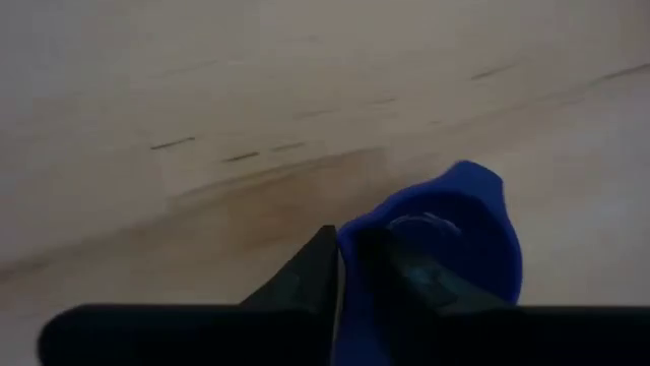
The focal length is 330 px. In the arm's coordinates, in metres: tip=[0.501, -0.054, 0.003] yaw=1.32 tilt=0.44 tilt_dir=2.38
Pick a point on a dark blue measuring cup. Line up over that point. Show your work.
Dark blue measuring cup: pixel (445, 217)
Spot straight below the gripper: (357, 244)
Offset right in the image ≈ 0.028 m
Offset up in the image ≈ 0.008 m
Image right, in the arm's axes = (cos(yaw), sin(yaw)) = (cos(1.32), sin(1.32)) = (0.248, 0.969)
Image up, in the arm's axes = (-sin(yaw), cos(yaw)) = (-0.969, 0.248)
Move = offset right × image right + offset up × image up = 0.028 × (0.248, 0.969) + 0.008 × (-0.969, 0.248) = (-0.001, 0.029) m
Goal = tip + move = (0.501, -0.054) + (-0.001, 0.029) = (0.500, -0.025) m
Length of the move = √((-0.001)² + 0.029²) = 0.029 m
Already lined up (within 0.02 m)? 0.029 ≥ 0.02, so no
